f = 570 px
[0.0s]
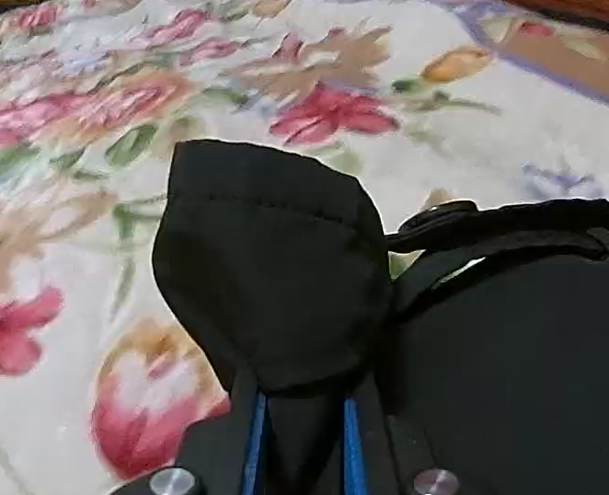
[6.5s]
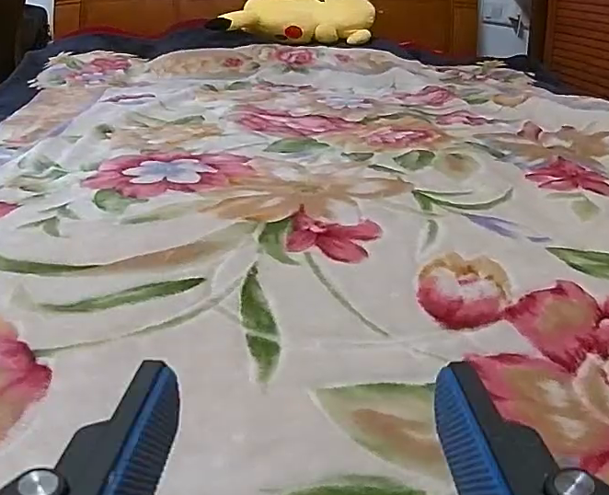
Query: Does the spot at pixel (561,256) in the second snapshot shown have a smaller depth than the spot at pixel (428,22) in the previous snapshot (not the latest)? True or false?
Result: true
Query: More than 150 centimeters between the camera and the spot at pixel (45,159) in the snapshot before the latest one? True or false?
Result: false
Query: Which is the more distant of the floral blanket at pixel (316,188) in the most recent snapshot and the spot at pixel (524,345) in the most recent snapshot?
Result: the floral blanket at pixel (316,188) in the most recent snapshot
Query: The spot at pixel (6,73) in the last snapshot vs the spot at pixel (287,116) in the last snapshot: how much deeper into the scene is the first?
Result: about 28.0 centimeters
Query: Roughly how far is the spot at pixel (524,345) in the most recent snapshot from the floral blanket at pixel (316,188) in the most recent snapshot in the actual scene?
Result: about 33.9 centimeters
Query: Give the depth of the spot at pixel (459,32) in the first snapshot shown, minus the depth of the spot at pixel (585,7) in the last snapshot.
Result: -71.3 centimeters
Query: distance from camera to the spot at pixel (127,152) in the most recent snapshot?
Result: about 76.8 centimeters
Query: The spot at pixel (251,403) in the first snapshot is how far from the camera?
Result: about 9.6 centimeters
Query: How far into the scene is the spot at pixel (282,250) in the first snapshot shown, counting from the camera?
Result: about 10.7 centimeters
